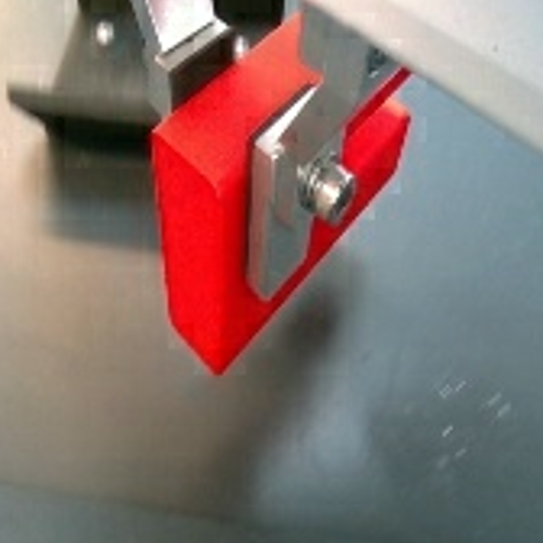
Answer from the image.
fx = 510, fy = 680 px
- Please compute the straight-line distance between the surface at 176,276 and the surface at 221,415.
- about 61 millimetres
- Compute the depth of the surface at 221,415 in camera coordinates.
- about 192 millimetres
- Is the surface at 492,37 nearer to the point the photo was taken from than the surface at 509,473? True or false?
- true
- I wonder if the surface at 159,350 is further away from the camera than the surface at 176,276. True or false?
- true
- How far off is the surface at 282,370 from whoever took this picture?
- about 204 millimetres
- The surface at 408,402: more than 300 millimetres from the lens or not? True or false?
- false
